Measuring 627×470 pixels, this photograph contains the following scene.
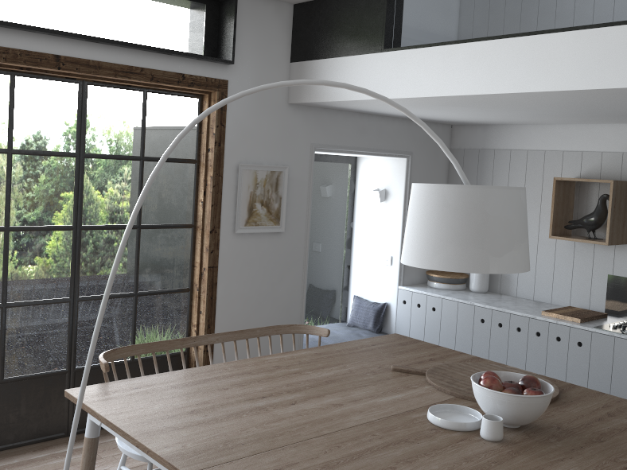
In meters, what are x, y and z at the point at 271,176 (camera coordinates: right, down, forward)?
(-0.29, -0.41, 4.89)

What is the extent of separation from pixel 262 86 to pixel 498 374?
153cm

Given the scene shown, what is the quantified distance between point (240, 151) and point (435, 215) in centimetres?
256

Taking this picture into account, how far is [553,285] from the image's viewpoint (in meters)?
5.55

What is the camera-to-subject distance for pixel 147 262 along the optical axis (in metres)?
4.50

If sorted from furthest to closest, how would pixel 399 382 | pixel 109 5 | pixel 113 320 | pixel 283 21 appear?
pixel 283 21 > pixel 113 320 > pixel 109 5 > pixel 399 382

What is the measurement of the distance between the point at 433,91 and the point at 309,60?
1.12 metres

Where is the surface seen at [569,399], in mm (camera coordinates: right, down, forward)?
(1134, 727, 3184)

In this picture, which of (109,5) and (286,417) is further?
(109,5)

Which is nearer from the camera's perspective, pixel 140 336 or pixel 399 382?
pixel 399 382

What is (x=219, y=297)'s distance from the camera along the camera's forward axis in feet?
15.5

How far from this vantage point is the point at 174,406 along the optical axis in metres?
2.76

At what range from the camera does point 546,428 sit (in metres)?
2.80

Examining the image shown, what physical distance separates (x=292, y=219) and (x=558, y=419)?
261cm

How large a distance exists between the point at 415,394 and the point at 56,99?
258cm

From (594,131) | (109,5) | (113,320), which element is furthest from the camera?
(594,131)

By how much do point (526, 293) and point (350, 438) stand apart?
11.6ft

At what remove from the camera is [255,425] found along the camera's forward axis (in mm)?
2622

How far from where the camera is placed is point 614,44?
3.23m

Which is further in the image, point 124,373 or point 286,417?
point 124,373

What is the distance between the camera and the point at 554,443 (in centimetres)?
265

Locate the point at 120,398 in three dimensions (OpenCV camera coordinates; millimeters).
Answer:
(-769, 650, 2820)

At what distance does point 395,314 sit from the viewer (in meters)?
6.02
